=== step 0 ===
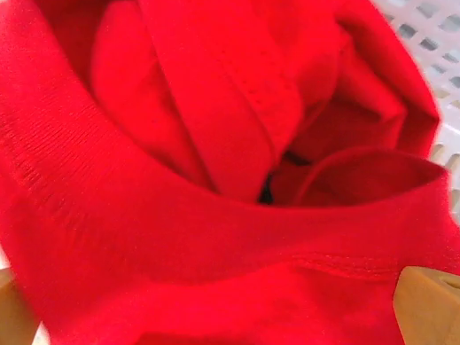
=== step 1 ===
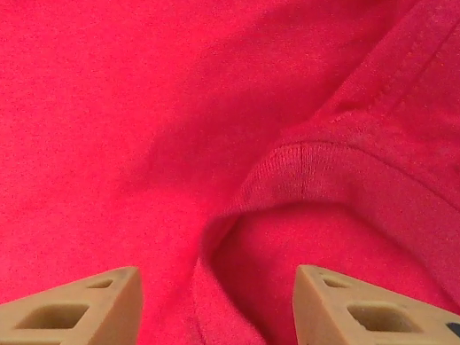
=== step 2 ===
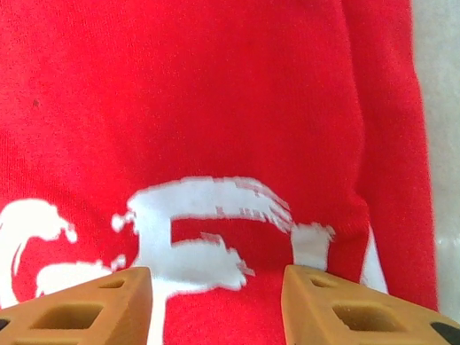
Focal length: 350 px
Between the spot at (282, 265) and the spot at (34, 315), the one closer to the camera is the spot at (34, 315).
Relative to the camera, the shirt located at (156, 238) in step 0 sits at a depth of 8.1 centimeters.
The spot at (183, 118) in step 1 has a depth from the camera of 13.1 centimeters.
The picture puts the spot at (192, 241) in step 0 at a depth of 8.2 centimeters.
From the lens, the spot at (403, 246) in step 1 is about 12.3 centimeters away.
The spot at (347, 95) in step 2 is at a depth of 7.8 centimeters.
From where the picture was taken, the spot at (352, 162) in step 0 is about 11.0 centimeters away.
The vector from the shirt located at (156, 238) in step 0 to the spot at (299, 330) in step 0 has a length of 5.3 centimeters.
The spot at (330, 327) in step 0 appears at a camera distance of 10.2 centimeters.
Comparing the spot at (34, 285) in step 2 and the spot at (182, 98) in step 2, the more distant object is the spot at (34, 285) in step 2.
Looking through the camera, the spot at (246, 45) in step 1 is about 12.7 centimeters away.
